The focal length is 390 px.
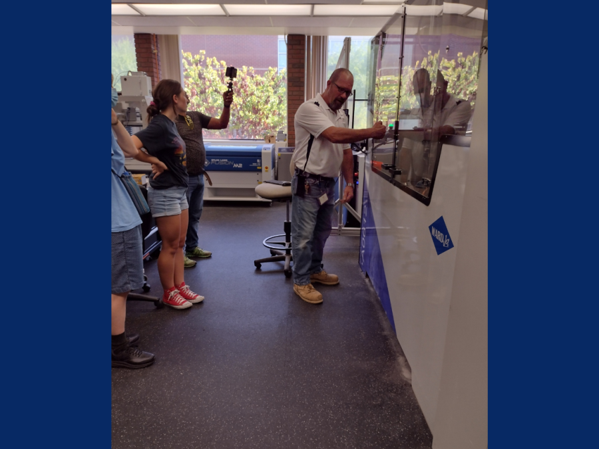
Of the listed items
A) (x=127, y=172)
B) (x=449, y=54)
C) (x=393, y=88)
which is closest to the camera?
(x=449, y=54)

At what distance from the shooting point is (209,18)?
5.04 metres

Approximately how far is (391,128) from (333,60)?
447 centimetres

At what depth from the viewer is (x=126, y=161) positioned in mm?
3428

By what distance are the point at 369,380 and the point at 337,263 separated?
1.58 metres

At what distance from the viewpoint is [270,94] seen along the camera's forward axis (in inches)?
259

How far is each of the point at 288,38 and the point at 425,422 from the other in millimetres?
5678

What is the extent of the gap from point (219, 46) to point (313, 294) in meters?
5.68

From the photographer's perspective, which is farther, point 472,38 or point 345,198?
point 345,198

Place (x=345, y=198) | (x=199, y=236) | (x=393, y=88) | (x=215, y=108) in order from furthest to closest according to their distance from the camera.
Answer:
(x=215, y=108)
(x=199, y=236)
(x=345, y=198)
(x=393, y=88)

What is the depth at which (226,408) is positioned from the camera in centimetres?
159

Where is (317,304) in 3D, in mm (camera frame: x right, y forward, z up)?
(121, 2555, -533)

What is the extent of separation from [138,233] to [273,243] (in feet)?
6.83

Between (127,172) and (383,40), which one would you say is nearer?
(127,172)

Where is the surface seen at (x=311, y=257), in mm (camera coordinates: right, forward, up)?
(78, 2594, -219)

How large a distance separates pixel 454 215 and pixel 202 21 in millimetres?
5092

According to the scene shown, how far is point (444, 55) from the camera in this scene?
1390mm

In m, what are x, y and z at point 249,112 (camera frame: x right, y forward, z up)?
(-0.86, 6.70, 1.94)

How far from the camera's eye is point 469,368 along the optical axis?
98cm

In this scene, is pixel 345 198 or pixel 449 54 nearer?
pixel 449 54

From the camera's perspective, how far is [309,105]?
7.61 ft

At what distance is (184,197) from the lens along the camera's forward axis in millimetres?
2369

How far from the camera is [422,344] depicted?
156cm
